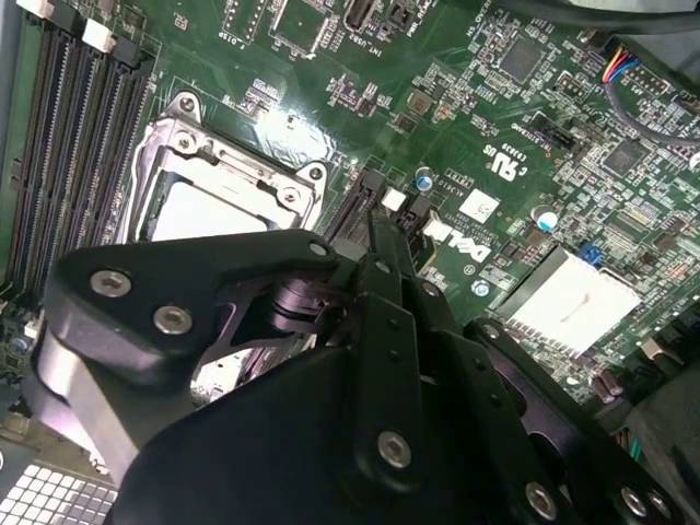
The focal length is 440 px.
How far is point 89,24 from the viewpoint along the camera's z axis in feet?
0.45

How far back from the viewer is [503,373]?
0.11 metres

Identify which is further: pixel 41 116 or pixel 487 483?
pixel 41 116

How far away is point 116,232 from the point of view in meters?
0.20

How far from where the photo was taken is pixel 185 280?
82 millimetres

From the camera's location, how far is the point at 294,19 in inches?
5.92

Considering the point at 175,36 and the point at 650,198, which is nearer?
the point at 175,36

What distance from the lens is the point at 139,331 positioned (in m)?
0.07

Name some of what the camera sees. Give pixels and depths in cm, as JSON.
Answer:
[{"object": "socket", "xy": [220, 185], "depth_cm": 17.7}]

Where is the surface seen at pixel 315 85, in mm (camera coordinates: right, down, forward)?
(-12, -65, 162)

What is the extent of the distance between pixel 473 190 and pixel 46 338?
154mm

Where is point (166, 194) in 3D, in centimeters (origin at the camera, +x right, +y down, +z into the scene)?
(-7.6, -2.7, 18.1)

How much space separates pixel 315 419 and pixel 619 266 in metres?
0.18

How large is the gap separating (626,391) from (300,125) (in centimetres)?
21.0

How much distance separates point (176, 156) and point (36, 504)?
198 millimetres

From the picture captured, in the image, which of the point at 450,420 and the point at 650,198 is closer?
the point at 450,420

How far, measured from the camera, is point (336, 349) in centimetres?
9.0

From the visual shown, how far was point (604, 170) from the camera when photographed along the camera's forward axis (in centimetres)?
17.3
